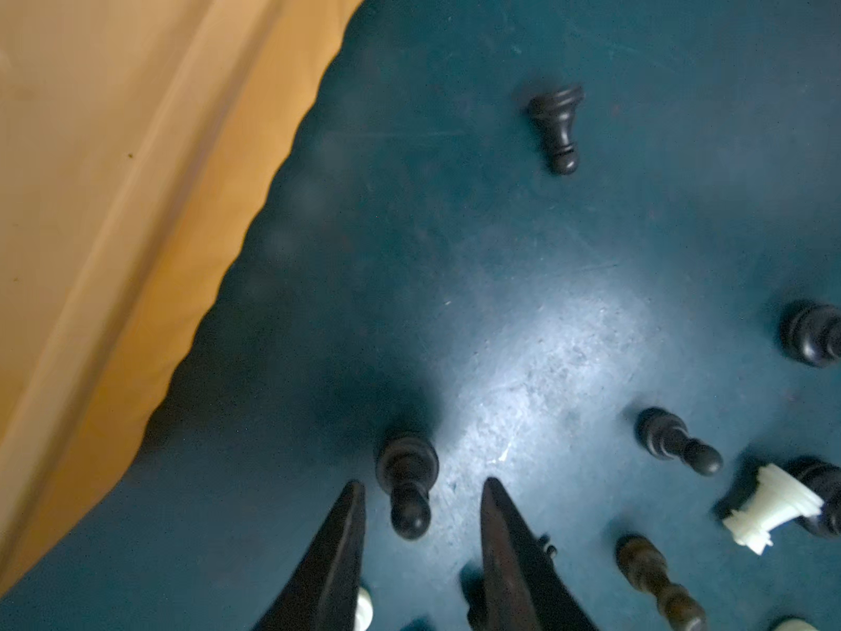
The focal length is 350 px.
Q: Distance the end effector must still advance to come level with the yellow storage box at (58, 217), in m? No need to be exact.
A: 0.04 m
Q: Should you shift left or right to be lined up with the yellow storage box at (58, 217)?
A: left
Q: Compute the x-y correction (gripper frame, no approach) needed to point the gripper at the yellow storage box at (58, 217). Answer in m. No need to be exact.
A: left: 0.11 m, up: 0.06 m
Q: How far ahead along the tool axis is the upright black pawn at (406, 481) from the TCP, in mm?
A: 9 mm
